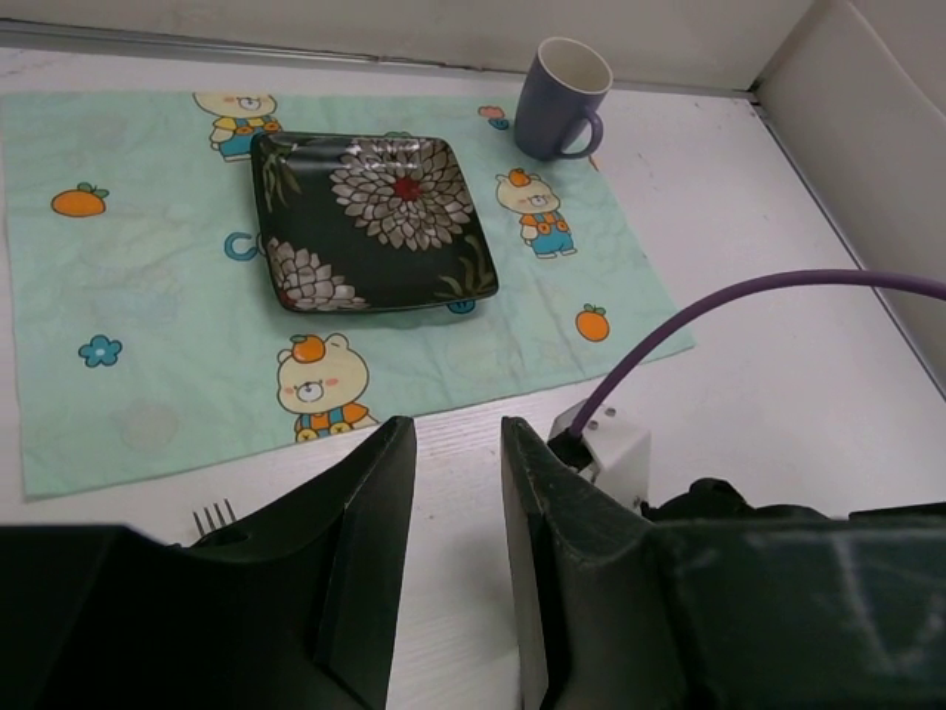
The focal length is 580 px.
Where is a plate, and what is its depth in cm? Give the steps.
Pixel: (370, 222)
Edges: (260, 221), (479, 221)
Apparent size = 479 - 260 = 219 px
Physical size: about 19.4 cm
Distance = focal length * physical size / apparent size = 580 * 19.4 / 219 = 51.4 cm
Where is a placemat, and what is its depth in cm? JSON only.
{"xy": [163, 361], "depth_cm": 41.7}
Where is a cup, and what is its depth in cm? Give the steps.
Pixel: (569, 77)
Edges: (522, 93), (598, 107)
Apparent size = sqrt((598 - 522)^2 + (107 - 93)^2) = 77 px
Physical size: about 8.0 cm
Distance = focal length * physical size / apparent size = 580 * 8.0 / 77 = 60.3 cm
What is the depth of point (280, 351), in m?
0.448
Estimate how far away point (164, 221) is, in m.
0.468
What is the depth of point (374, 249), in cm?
51.1
